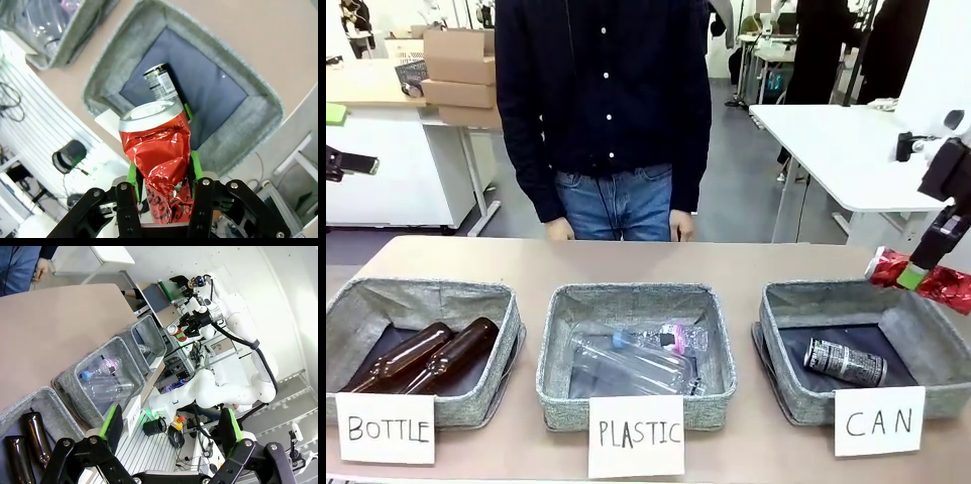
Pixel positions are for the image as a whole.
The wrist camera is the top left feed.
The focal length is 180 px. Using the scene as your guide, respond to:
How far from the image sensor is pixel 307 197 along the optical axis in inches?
49.08

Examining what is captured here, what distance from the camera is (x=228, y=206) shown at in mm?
100

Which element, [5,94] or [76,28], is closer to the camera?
[76,28]

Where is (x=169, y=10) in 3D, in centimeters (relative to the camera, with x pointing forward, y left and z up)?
(25.0, -1.7, 17.7)

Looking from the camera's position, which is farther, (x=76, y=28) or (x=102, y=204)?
(x=76, y=28)

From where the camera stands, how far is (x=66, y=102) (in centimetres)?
39.0

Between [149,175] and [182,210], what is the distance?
40mm

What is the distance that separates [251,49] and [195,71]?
0.127 m

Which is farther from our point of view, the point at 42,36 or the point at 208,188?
the point at 42,36

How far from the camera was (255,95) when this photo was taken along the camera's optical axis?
0.304 metres

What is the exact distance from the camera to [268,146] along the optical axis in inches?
47.67

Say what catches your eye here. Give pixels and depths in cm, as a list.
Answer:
- dented red can (160, 162): 12.4 cm
- CAN basket (258, 103): 29.9 cm

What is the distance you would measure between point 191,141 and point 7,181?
0.810 m

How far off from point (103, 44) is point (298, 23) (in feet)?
1.402

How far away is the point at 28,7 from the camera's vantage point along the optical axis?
1.046 feet

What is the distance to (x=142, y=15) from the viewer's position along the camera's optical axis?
0.256m

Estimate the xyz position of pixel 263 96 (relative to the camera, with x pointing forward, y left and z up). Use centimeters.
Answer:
(28.7, -18.8, 4.6)

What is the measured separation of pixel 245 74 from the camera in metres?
0.276
